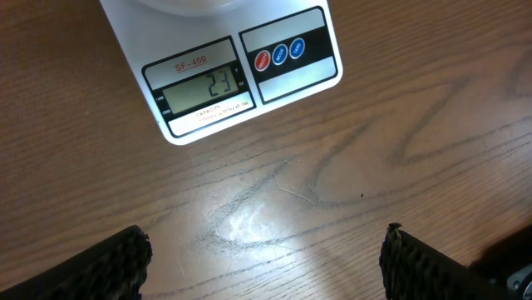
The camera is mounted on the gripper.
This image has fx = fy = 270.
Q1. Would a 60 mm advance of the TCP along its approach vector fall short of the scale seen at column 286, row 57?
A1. yes

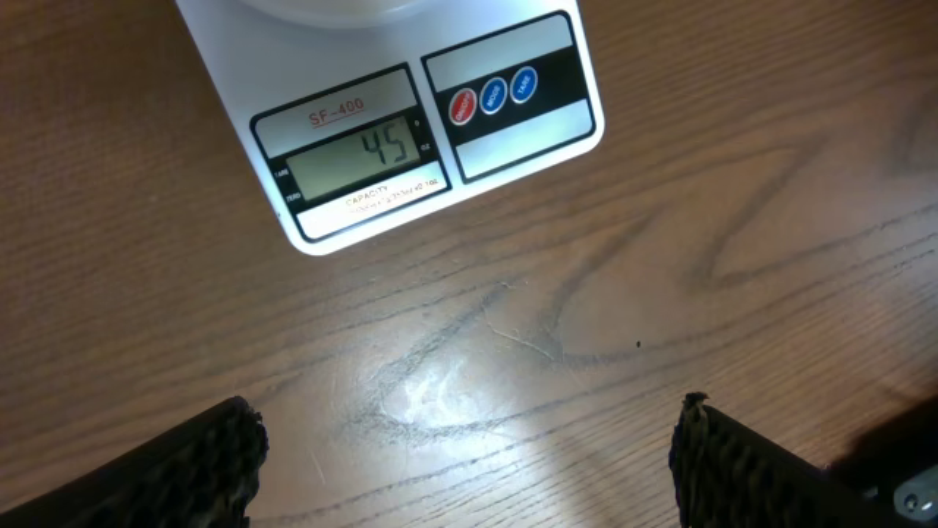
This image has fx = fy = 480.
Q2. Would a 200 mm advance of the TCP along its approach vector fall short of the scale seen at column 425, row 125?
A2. no

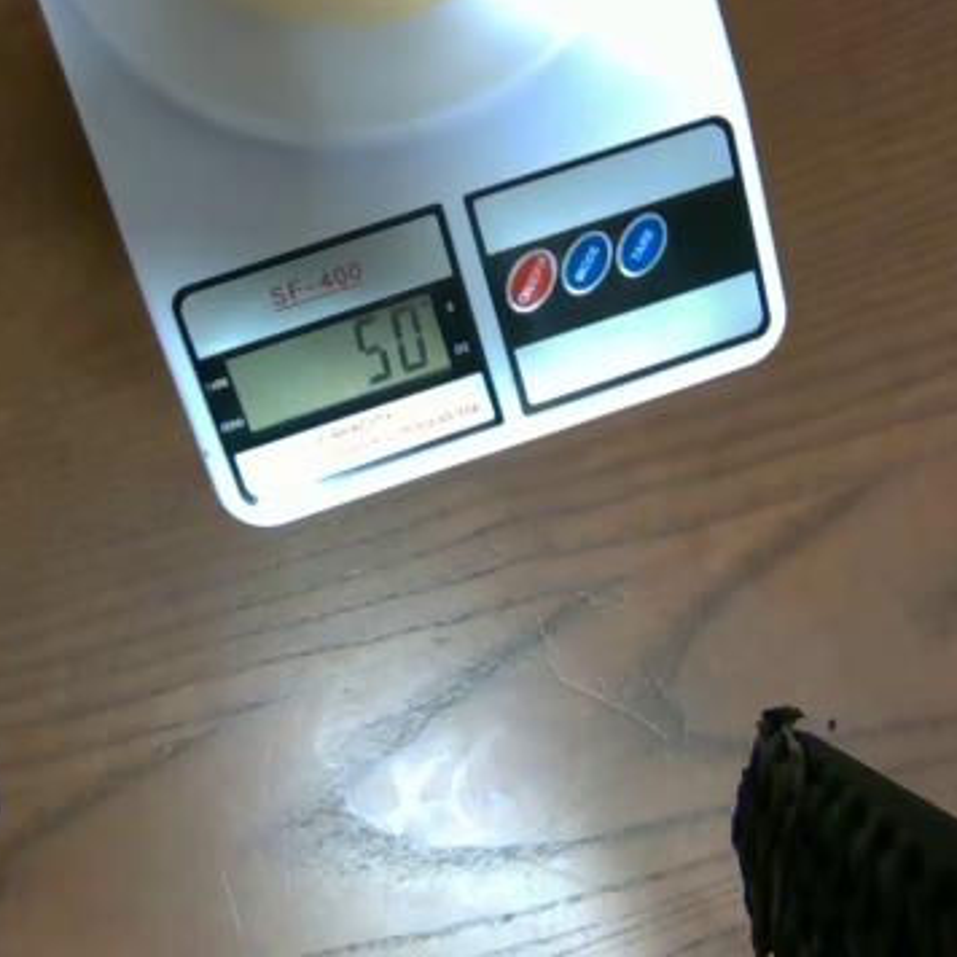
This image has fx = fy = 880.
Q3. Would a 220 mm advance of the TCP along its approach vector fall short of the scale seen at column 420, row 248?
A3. no

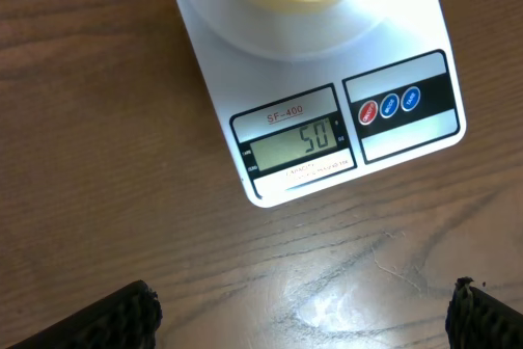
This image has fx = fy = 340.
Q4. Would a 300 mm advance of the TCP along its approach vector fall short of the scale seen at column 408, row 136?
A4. no

